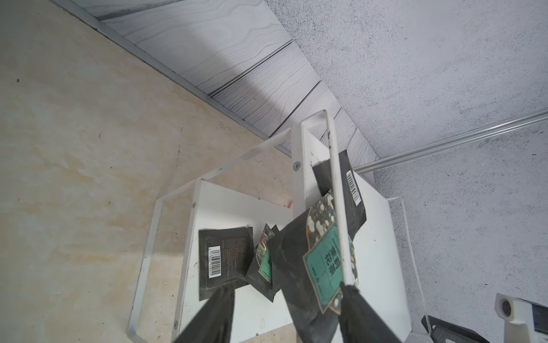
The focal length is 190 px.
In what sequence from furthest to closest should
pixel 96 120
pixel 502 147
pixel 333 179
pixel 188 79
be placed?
1. pixel 502 147
2. pixel 188 79
3. pixel 96 120
4. pixel 333 179

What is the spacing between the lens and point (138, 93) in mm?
377

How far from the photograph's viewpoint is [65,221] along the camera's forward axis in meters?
0.269

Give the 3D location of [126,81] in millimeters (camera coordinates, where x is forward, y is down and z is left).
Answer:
(364, -177, 293)

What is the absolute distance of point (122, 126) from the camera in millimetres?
345

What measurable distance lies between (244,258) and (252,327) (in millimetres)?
91

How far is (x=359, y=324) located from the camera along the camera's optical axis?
67 millimetres

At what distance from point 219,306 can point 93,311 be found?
337 millimetres

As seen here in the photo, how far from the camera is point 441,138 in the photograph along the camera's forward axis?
694 mm

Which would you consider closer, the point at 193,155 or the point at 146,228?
the point at 146,228

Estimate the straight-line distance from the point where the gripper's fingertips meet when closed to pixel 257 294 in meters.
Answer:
0.231

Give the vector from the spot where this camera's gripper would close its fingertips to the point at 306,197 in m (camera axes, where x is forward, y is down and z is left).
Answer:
(0.046, -0.040, -0.019)

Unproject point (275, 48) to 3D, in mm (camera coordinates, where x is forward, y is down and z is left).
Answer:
(397, -258, 11)

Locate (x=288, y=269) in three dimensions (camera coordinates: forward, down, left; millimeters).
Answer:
(110, 47, -4)

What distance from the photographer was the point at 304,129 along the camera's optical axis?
161mm

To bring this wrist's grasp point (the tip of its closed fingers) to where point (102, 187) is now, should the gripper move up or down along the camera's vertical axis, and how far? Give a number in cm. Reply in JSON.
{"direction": "up", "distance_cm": 4.2}

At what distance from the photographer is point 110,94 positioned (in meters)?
0.341

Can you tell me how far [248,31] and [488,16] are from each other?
0.448 m

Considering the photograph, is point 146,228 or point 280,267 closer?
point 280,267

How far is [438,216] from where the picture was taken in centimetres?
68.6

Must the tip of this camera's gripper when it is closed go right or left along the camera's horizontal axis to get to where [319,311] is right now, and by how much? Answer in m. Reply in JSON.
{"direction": "right", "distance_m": 0.024}

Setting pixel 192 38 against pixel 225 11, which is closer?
pixel 225 11

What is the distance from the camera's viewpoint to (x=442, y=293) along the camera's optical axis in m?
0.631

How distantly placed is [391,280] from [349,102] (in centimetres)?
44.9

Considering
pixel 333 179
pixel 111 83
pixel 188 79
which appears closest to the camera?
pixel 333 179

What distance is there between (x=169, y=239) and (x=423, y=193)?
2.755ft

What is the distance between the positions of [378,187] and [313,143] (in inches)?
30.95
